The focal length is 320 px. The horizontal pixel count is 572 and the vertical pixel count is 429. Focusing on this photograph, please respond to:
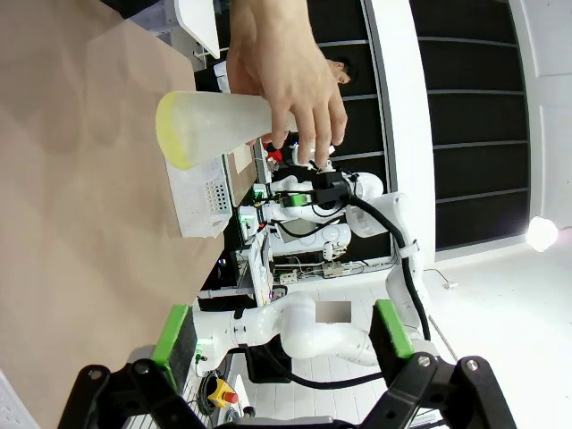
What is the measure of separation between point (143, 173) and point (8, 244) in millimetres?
325

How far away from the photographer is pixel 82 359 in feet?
0.937

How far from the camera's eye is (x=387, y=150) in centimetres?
438.2

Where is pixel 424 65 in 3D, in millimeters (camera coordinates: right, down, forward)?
(1963, -2179, 3914)

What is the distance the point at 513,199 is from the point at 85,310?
607.4 centimetres

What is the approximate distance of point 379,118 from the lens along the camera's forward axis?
168.74 inches

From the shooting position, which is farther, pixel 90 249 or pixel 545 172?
pixel 545 172

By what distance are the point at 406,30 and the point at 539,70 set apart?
8.066ft

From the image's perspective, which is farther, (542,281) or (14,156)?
(542,281)

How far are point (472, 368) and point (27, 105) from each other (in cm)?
39.7

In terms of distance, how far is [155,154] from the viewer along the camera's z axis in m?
0.580

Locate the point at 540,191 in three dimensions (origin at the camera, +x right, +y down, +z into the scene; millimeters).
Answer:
(4432, -493, 4355)

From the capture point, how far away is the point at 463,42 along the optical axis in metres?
3.784

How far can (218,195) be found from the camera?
2.743ft

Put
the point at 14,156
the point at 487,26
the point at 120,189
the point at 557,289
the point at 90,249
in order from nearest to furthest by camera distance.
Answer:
the point at 14,156 < the point at 90,249 < the point at 120,189 < the point at 557,289 < the point at 487,26

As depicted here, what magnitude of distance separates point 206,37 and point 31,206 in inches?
43.56

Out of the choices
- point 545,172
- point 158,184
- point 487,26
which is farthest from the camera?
point 545,172

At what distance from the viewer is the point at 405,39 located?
3.693m

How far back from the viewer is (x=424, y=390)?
0.282 ft

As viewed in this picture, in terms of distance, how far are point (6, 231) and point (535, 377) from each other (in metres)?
3.754

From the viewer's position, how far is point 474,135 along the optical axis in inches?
167.91

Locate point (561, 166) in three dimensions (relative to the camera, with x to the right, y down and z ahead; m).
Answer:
(4.374, -0.845, 3.703)

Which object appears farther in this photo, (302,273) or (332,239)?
(302,273)
